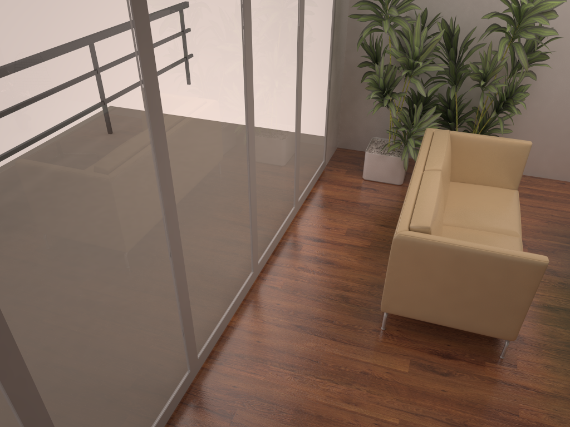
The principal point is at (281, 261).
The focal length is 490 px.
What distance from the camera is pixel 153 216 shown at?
87.0 inches

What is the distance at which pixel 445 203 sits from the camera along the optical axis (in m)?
3.84

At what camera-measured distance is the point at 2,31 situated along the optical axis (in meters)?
1.30

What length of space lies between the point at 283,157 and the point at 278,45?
874 mm

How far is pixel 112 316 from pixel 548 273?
3.41m

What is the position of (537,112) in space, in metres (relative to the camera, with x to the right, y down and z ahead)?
(2.56, -1.49, 4.90)

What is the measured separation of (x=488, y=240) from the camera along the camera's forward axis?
356 cm

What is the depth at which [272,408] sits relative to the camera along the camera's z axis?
114 inches

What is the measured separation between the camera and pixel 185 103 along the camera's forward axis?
2269 millimetres

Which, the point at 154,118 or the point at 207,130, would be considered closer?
the point at 154,118

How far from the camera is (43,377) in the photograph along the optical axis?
173 cm

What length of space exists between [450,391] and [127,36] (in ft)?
8.44

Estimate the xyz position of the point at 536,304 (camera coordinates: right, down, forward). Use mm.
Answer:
(1884, 324, 3633)

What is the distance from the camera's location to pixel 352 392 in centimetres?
299

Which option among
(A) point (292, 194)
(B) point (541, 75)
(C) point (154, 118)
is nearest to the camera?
(C) point (154, 118)

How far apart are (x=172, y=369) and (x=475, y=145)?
3085 millimetres

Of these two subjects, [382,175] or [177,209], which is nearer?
[177,209]

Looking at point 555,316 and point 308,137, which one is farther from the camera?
point 308,137

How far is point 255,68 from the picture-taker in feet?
9.73

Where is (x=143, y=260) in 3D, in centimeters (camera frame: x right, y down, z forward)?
(-62, 0, 220)

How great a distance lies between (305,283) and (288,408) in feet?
3.80

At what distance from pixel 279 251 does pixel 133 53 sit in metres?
2.48

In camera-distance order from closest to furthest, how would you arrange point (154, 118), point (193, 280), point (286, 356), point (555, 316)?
point (154, 118) → point (193, 280) → point (286, 356) → point (555, 316)
